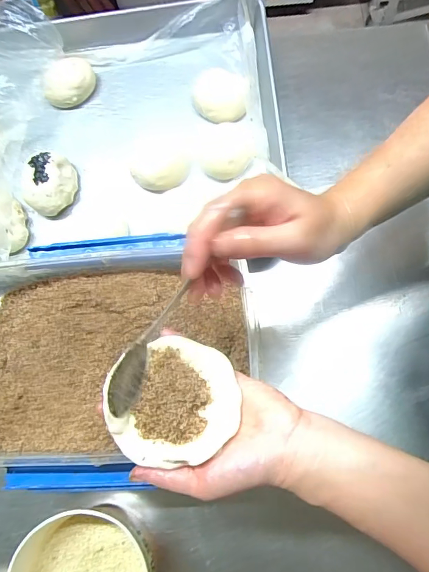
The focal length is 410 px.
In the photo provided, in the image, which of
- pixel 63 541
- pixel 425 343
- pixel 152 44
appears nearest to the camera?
pixel 63 541

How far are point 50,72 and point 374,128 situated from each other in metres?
0.465

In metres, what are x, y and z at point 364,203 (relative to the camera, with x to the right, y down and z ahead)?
(0.110, -0.061, 0.301)

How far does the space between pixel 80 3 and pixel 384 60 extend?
5.496 ft

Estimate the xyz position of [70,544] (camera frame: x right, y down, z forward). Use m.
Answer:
(-0.144, 0.258, 0.410)

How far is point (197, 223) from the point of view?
255 mm

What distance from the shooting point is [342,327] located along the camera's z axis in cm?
47.1

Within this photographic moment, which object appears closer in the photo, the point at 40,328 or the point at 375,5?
the point at 40,328

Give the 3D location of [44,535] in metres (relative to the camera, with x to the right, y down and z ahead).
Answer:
(-0.170, 0.251, 0.412)

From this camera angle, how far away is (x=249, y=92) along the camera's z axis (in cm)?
57.8

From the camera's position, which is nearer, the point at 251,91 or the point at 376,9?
the point at 251,91

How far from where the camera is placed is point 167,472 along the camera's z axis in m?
0.289

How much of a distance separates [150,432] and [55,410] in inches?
7.02

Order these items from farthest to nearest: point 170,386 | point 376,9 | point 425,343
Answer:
point 376,9 > point 425,343 > point 170,386

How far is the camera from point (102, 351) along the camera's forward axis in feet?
1.453

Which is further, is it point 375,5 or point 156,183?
point 375,5

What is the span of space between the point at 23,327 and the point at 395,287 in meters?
0.428

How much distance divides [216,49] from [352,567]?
0.669 metres

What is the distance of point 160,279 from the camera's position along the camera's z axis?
1.457 ft

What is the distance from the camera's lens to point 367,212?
0.302 m

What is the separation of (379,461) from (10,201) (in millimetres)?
524

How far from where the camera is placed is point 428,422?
42.9 cm

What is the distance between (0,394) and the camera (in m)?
0.433
